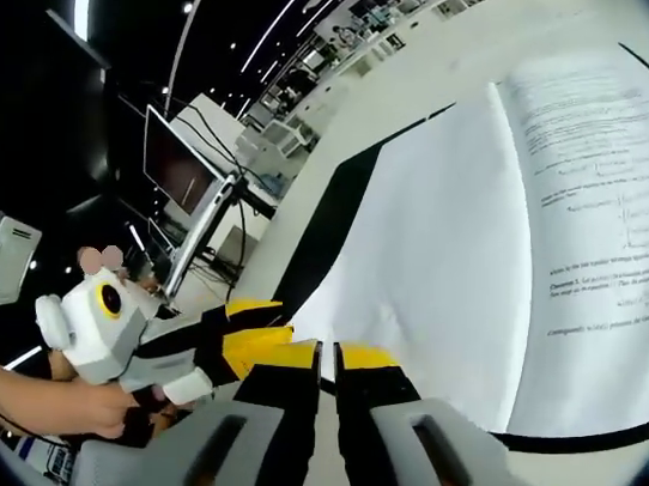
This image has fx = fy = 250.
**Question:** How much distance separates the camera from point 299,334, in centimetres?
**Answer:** Point 299,334 sits about 22.7 centimetres away.

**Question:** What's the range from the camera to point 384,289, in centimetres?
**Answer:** Somewhere near 17.9 centimetres.

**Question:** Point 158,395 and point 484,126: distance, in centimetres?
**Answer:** Close to 33.1 centimetres.

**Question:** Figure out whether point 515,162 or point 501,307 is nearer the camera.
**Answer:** Should be point 501,307.

